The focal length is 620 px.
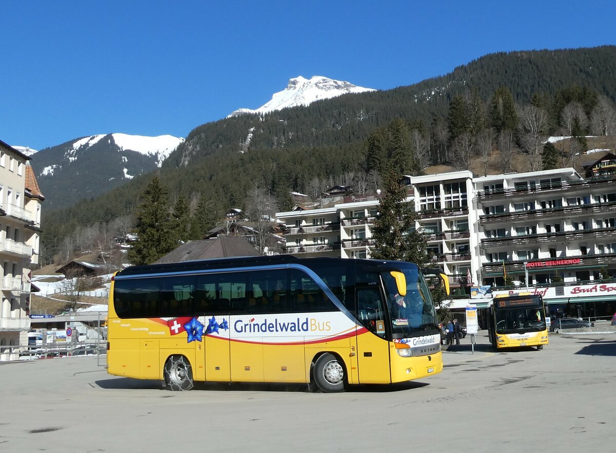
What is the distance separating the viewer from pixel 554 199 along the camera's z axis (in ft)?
238

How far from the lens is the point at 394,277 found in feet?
49.1

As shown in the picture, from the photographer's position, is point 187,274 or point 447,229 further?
point 447,229

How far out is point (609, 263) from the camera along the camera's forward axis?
216 feet

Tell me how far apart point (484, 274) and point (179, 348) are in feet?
194

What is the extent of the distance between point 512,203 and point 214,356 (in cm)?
6405

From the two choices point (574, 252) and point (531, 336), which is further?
point (574, 252)

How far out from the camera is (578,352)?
88.2 ft

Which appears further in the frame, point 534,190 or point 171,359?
point 534,190

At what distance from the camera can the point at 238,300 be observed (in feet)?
55.0

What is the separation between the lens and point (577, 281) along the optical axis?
6400cm

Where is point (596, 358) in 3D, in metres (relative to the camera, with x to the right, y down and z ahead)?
(10.69, 4.91, 23.02)

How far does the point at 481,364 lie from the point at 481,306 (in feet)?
145

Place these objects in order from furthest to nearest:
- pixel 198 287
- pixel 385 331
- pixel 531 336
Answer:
1. pixel 531 336
2. pixel 198 287
3. pixel 385 331

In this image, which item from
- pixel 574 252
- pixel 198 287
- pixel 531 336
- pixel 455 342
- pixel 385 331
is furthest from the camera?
pixel 574 252

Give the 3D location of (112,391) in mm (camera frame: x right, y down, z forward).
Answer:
(-5694, 4799, 18078)

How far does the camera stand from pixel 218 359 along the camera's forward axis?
1692 centimetres

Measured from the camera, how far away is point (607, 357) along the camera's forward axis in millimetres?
23094

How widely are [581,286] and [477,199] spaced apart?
706 inches

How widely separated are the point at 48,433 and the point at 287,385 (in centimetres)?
828

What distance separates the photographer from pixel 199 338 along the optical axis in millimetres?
17234

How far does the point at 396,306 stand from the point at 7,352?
3707 centimetres

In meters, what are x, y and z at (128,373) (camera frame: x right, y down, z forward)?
(-5.28, 4.33, 18.30)
